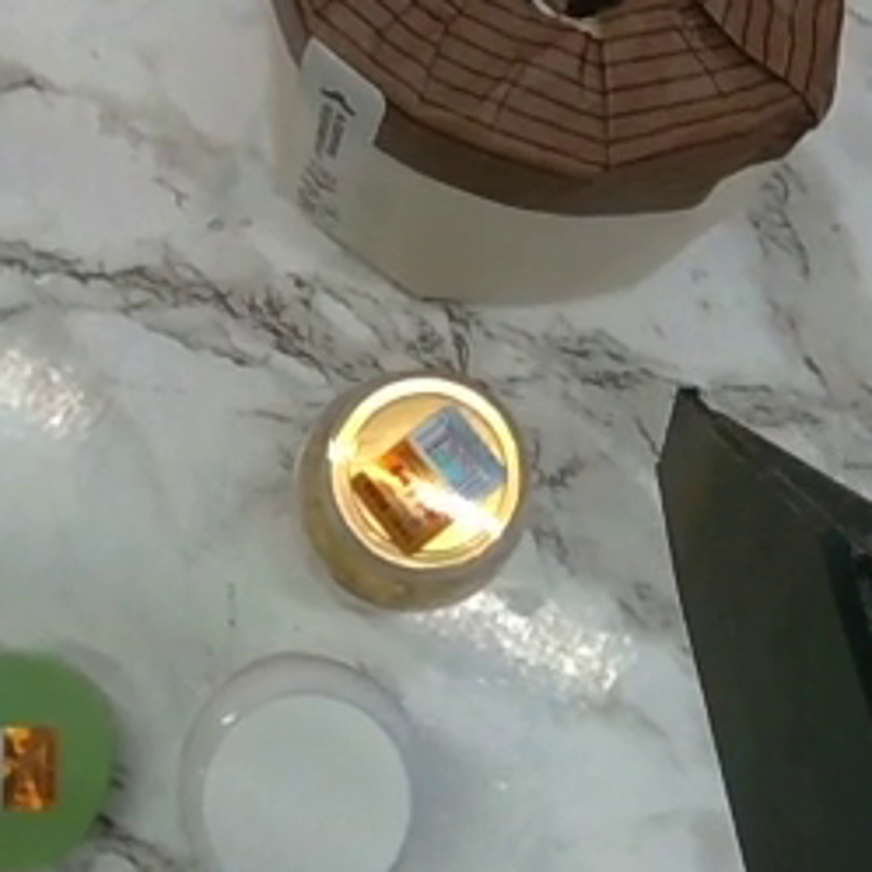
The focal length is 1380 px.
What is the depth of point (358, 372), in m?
0.36
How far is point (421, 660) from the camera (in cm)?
34.2
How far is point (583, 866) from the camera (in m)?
0.33
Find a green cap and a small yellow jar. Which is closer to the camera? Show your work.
Green cap: pixel (8, 740), depth ≈ 31.7 cm
Small yellow jar: pixel (411, 467), depth ≈ 26.0 cm
Comparison: 26.0 < 31.7
Closer: small yellow jar
